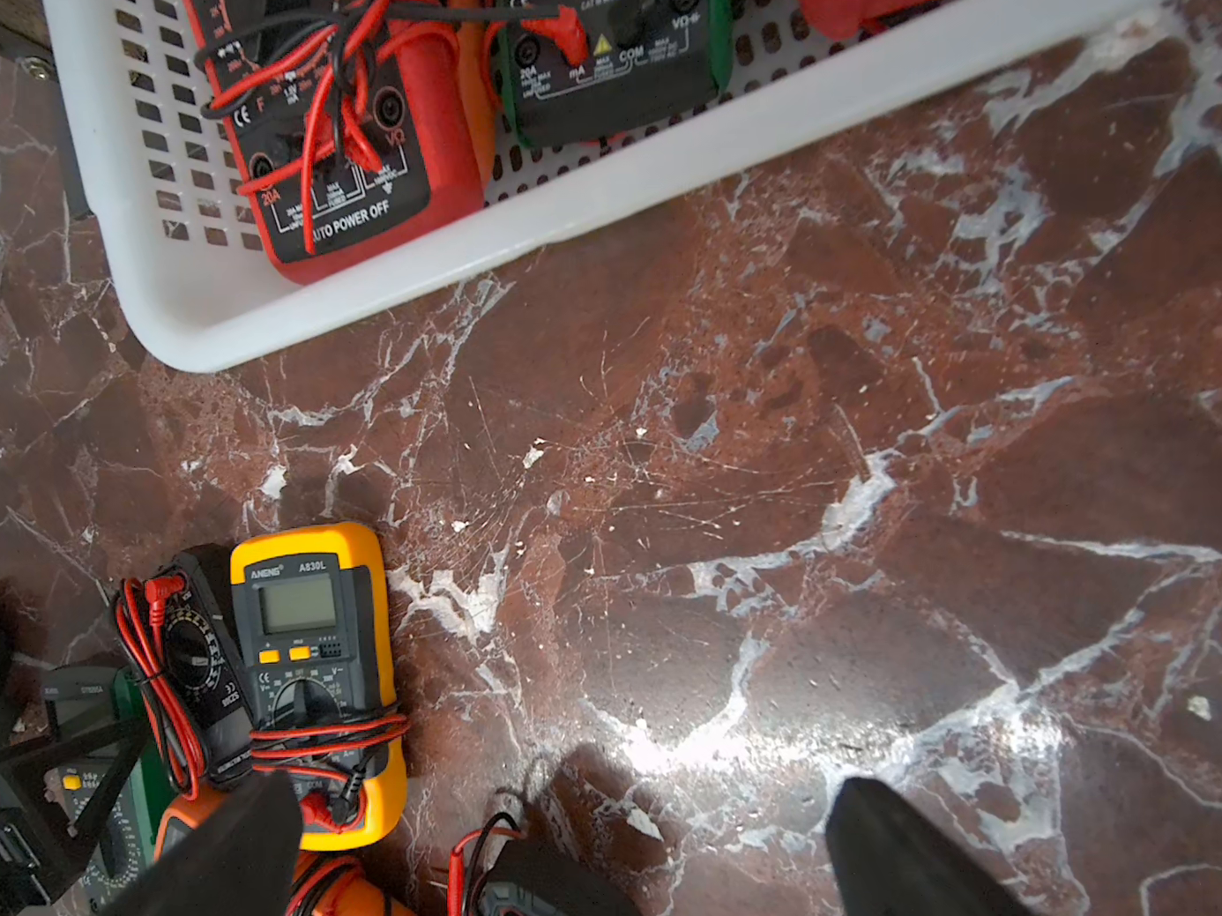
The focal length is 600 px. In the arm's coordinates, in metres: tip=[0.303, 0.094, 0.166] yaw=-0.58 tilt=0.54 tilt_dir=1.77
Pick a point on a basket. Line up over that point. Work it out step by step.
Basket: pixel (785, 128)
Spot straight below the gripper: (714, 560)
Error right in the picture: about 0.027 m
Error up in the picture: about 0.114 m
Picture right, in the arm's axes = (cos(yaw), sin(yaw)) = (cos(-0.58), sin(-0.58)) = (0.836, -0.548)
Picture up, in the arm's axes = (-sin(yaw), cos(yaw)) = (0.548, 0.836)
Move = error right * picture right + error up * picture up = 0.027 * (0.836, -0.548) + 0.114 * (0.548, 0.836) = (0.085, 0.081) m
Target = tip + move = (0.303, 0.094) + (0.085, 0.081) = (0.388, 0.175) m
Distance to move = sqrt(0.085^2 + 0.081^2) = 0.117 m
Lined up before the move (within 0.02 m)? 0.117 >= 0.02, so no
